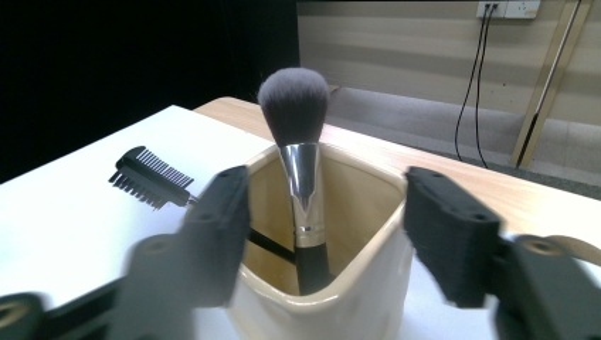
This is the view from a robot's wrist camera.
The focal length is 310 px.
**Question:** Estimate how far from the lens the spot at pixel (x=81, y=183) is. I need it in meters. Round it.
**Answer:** About 0.36 meters.

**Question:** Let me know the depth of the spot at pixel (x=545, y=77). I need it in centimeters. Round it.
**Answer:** About 105 centimeters.

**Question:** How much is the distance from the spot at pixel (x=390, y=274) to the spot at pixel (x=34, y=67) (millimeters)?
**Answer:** About 874 millimeters.

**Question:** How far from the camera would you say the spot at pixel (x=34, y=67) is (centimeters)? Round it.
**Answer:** About 68 centimeters.

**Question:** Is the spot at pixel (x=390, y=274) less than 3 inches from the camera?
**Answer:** Nope.

